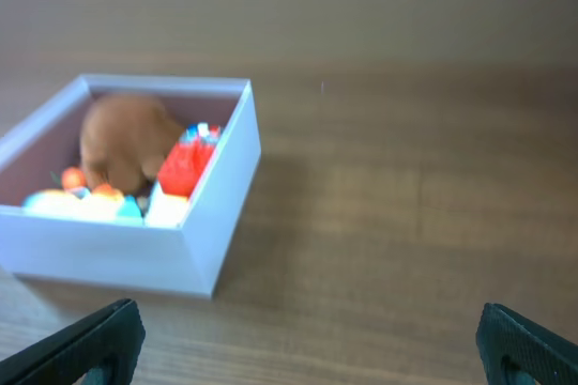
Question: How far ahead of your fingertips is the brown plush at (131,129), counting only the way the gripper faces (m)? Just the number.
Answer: 0.241

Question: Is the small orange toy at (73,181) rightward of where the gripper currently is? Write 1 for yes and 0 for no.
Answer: 0

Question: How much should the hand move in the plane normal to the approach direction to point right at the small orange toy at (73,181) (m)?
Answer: 0.220 to the left / 0.053 down

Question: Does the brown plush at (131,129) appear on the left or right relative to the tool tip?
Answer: left

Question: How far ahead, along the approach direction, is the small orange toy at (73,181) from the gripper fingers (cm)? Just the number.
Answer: 22.0

